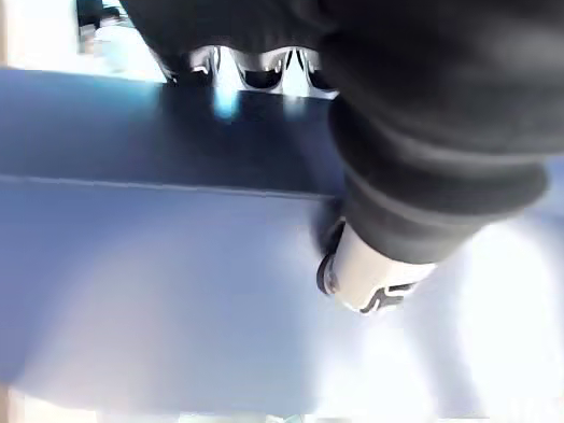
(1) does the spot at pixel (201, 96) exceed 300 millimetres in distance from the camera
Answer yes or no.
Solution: no
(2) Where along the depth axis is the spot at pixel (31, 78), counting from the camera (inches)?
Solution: Roughly 4.5 inches.
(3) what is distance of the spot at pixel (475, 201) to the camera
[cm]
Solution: 5.7 centimetres from the camera.
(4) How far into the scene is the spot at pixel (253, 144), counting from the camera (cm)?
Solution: 10.1 centimetres or so.
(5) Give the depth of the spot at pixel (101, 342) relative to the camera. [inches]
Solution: Roughly 6.3 inches.
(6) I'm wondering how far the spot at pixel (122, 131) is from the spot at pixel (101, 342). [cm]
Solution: About 11.0 centimetres.
